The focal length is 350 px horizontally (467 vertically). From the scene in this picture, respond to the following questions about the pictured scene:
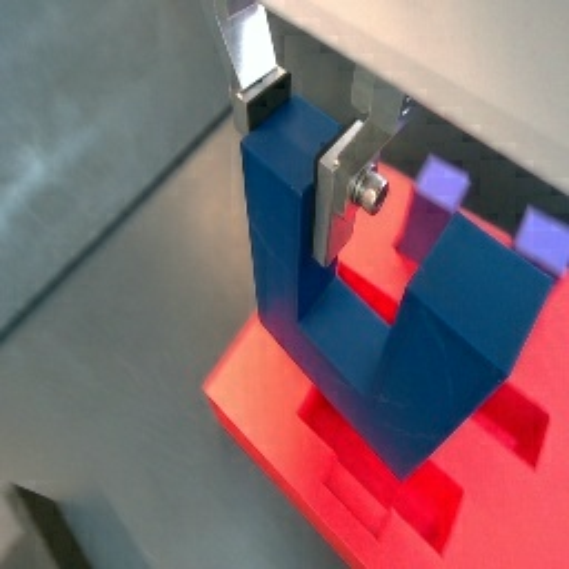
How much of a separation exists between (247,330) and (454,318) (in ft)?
0.62

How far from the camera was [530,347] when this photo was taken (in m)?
0.25

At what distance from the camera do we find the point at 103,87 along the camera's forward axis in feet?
1.30

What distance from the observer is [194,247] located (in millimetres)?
380

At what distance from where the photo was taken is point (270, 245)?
0.494 ft

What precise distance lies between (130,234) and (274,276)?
0.29m

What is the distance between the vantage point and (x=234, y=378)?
254 mm

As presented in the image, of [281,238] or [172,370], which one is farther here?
[172,370]

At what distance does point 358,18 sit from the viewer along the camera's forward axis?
0.07 metres

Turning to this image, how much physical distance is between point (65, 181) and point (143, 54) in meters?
0.15

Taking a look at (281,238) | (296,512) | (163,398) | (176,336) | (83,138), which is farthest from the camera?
(83,138)

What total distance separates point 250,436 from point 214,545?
0.250 feet

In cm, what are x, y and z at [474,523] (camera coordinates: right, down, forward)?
(11.7, 10.7, 20.4)

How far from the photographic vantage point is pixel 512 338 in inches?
3.66

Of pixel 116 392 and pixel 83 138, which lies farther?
pixel 83 138

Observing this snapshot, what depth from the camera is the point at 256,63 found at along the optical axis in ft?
0.42

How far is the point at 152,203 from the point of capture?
41.4 centimetres

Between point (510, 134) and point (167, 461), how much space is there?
289mm

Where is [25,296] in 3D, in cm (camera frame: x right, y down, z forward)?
(-25.9, 1.0, 35.2)

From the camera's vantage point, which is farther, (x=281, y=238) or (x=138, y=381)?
(x=138, y=381)

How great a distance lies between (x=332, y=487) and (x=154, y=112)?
377mm

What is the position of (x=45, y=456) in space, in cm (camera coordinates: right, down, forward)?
(-19.8, 11.0, 29.2)

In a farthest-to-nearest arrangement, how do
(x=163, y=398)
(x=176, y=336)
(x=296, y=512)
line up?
(x=176, y=336) → (x=163, y=398) → (x=296, y=512)
